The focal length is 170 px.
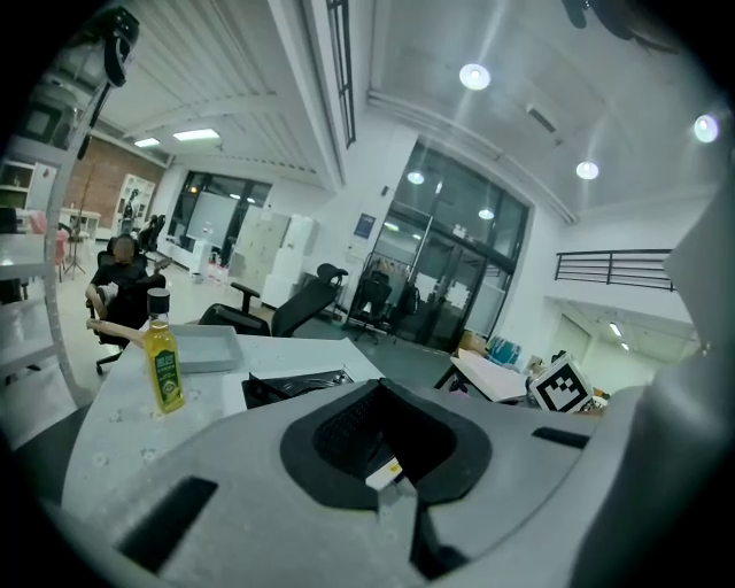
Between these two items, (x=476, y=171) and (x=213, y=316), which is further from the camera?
(x=476, y=171)

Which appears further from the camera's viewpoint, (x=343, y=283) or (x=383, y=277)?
(x=343, y=283)

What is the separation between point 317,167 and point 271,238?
4.620 feet

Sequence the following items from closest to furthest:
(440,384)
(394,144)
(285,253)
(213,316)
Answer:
1. (213,316)
2. (440,384)
3. (285,253)
4. (394,144)

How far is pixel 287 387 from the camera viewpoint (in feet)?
0.842

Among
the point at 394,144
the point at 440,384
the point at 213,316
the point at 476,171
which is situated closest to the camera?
the point at 213,316

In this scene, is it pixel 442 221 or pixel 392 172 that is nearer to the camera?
pixel 392 172

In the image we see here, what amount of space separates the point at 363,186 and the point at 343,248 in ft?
4.316

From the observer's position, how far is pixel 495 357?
2.770m

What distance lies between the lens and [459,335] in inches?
151.62

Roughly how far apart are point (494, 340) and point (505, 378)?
2.416 m

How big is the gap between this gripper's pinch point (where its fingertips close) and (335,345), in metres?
0.587

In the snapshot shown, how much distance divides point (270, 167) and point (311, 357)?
13.817 ft

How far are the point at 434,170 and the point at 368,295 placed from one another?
331.1cm

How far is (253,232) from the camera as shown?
263.5cm

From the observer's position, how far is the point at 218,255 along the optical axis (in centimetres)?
322.3

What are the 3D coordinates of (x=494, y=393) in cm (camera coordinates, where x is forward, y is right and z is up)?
(75.2, 64.1, -53.1)

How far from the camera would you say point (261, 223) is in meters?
2.634

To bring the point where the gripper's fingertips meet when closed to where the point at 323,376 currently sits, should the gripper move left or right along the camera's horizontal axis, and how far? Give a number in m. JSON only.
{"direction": "left", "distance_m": 0.113}

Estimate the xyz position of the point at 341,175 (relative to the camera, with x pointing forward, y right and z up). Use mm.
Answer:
(2763, -603, 2170)

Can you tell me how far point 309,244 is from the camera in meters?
2.952

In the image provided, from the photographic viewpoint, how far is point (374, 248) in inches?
134.46

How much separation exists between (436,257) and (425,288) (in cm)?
72.6

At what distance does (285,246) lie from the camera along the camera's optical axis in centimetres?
277.4

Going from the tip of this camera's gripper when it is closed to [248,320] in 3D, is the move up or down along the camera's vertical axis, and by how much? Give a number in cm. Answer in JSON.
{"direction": "down", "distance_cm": 8.4}

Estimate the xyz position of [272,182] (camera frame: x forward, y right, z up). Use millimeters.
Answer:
(2972, -2146, 2371)

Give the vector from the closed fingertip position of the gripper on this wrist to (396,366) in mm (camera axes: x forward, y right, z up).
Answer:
(2271, 306, -987)
